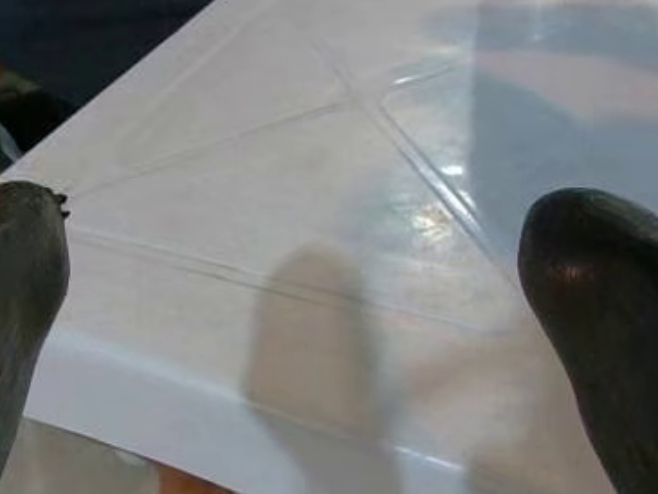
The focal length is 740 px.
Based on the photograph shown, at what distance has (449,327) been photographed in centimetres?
16.8

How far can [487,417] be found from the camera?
149mm

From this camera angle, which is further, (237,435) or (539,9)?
(539,9)

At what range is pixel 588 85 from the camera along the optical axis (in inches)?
9.75

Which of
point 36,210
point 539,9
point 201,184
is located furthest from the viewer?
point 539,9

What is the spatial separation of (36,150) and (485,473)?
0.573ft

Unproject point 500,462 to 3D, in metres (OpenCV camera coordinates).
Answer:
(0.031, 0.039, 0.142)

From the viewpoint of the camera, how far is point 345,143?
0.229 meters

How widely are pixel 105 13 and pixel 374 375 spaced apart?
0.518 m

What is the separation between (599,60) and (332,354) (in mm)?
162

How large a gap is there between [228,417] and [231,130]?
0.364 feet

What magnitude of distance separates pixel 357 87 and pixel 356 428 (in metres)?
0.141

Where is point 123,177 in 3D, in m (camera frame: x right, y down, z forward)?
(-0.064, -0.021, 0.221)

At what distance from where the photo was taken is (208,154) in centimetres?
22.8

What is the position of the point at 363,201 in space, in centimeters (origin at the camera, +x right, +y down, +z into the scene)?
(0.9, -1.3, 20.5)

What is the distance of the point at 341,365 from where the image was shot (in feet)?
0.527

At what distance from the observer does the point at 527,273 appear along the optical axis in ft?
0.345

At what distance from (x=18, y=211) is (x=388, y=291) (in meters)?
0.108

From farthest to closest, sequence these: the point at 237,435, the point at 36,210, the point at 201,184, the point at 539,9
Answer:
the point at 539,9
the point at 201,184
the point at 237,435
the point at 36,210

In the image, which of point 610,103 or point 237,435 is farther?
point 610,103

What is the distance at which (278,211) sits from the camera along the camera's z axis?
203mm

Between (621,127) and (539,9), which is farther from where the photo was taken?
(539,9)

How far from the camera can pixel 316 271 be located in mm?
183
